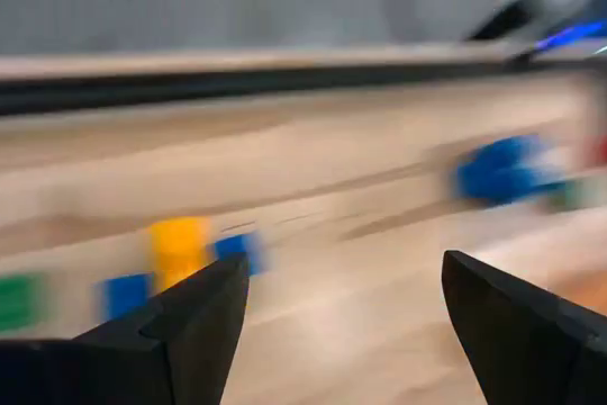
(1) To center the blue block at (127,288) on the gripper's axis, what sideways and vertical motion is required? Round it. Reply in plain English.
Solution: The move is 13 centimeters left and 8 centimeters down.
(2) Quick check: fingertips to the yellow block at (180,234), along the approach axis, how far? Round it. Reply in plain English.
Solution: About 11 centimeters, forward only.
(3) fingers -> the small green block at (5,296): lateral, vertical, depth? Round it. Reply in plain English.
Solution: Roughly 20 centimeters left, 7 centimeters down and 9 centimeters forward.
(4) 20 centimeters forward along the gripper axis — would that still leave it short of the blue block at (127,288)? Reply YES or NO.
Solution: NO
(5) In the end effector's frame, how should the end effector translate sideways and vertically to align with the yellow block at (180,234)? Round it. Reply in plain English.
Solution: Aligning the claw with the yellow block at (180,234) in the end effector's frame takes 10 centimeters left and 4 centimeters down.
